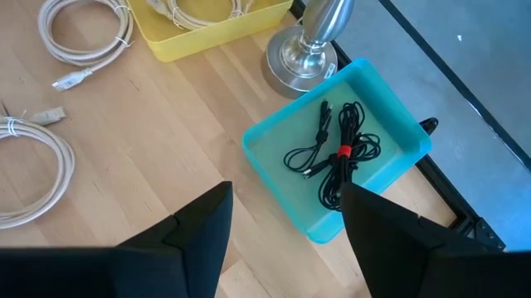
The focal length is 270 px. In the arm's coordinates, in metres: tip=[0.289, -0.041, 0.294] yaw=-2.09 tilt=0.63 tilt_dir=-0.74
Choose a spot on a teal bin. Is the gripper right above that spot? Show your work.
Teal bin: pixel (284, 132)
Going straight down, the gripper lands at: (238, 212)
Offset right in the image ≈ 0.074 m
Offset up in the image ≈ 0.129 m
Image right, in the arm's axes = (cos(yaw), sin(yaw)) = (cos(-2.09), sin(-2.09)) = (-0.496, -0.868)
Image up, in the arm's axes = (-sin(yaw), cos(yaw)) = (0.868, -0.496)
Move = offset right × image right + offset up × image up = 0.074 × (-0.496, -0.868) + 0.129 × (0.868, -0.496) = (0.075, -0.128) m
Goal = tip + move = (0.289, -0.041) + (0.075, -0.128) = (0.364, -0.169) m
Length of the move = √(0.075² + (-0.128)²) = 0.148 m
Lined up (within 0.02 m)? 0.148 ≥ 0.02, so no
